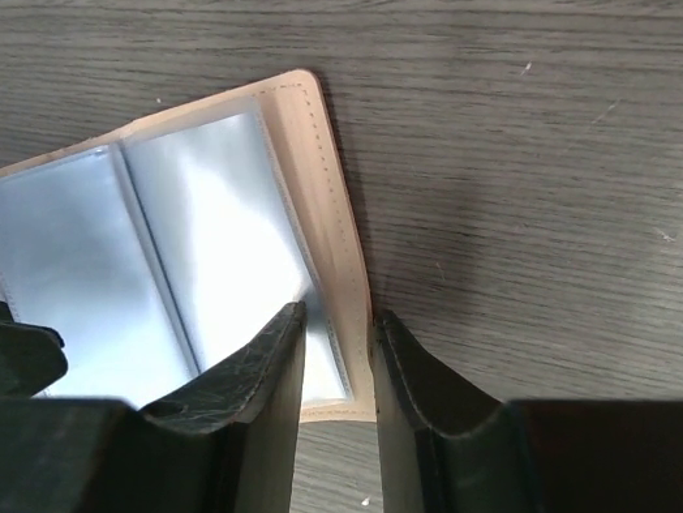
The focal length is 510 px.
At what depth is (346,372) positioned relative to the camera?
0.504 feet

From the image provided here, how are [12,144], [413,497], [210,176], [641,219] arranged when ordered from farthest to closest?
[12,144], [210,176], [641,219], [413,497]

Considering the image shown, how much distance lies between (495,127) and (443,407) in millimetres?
78

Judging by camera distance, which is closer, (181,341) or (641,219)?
(641,219)

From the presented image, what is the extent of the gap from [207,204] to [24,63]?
0.277 ft

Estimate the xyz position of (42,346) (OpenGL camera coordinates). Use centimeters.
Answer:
(-7.5, -2.3, -12.7)

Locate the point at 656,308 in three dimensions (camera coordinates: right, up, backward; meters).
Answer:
(0.078, -0.013, -0.125)

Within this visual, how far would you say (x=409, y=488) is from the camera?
0.065 metres

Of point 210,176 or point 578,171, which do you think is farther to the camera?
point 210,176

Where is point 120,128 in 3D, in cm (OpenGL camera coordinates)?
(-6.8, 3.9, -15.8)

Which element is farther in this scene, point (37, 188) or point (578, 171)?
point (37, 188)

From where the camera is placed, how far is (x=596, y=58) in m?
0.116

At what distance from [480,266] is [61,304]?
0.447ft

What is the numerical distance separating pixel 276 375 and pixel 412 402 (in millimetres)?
27

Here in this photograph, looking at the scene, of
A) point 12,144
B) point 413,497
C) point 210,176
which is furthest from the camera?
point 12,144

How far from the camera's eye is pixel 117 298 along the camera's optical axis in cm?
16.6

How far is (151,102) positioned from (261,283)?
6.5 cm

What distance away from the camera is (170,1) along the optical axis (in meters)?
0.146

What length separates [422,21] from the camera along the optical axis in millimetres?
126

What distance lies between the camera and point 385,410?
10.4 cm

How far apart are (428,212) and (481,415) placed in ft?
0.239

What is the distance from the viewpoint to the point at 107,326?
0.558 ft

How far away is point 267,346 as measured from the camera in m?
0.110
